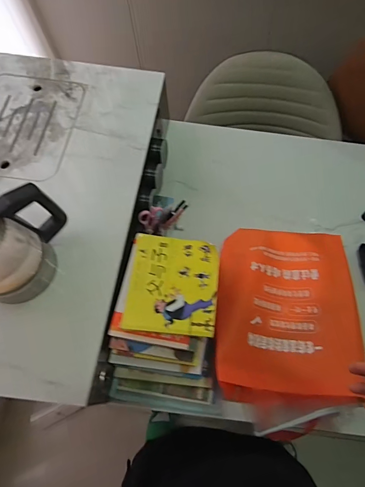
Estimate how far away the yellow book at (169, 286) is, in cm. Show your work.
Endpoints: (177, 238), (166, 334)
Real size ≈ 18.1 cm
Size in the image = √((177 - 166)² + (334 - 238)²) = 97 px
Focal length ≈ 320 px
Depth = focal length × real size / size in the image = 320 × 18.1 / 97 = 59.7 cm
